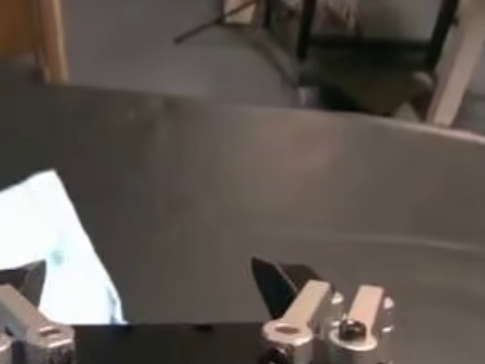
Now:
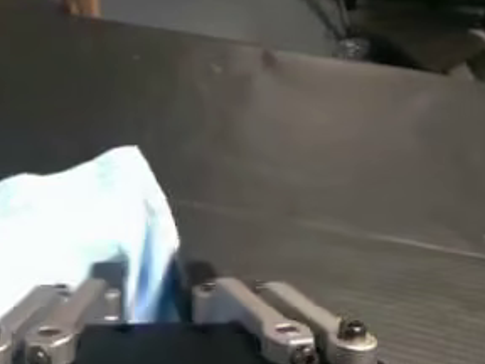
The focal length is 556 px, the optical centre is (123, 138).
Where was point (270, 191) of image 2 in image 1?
[164, 195]
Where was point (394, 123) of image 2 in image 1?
[261, 145]
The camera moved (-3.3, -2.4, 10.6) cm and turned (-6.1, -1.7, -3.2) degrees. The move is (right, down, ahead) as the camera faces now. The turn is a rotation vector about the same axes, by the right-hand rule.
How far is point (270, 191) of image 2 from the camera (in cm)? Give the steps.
In image 1: (164, 195)
Lens distortion: small
With the camera's turn undone = (164, 195) rotated by (6.1, 1.7, 3.2) degrees = (179, 138)
Disparity in x = 179 − 270 = -91 px
Pixels from centre = 179 − 123 = 56 px
Depth = (focal length × move right − pixels from centre × move ahead) / disparity = (556 × (-3.3) − 56 × 10.6) / (-91) = (-1834.8 − 593.6) / (-91) = -2428.4 / (-91) = 26.7 cm
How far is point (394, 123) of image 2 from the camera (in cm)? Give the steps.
In image 1: (261, 145)
Lens distortion: small
With the camera's turn undone = (261, 145) rotated by (6.1, 1.7, 3.2) degrees = (280, 94)
Disparity in x = 280 − 394 = -114 px
Pixels from centre = 280 − 123 = 157 px
Depth = (focal length × move right − pixels from centre × move ahead) / disparity = (556 × (-3.3) − 157 × 10.6) / (-114) = (-1834.8 − 1664.2) / (-114) = -3499 / (-114) = 30.7 cm
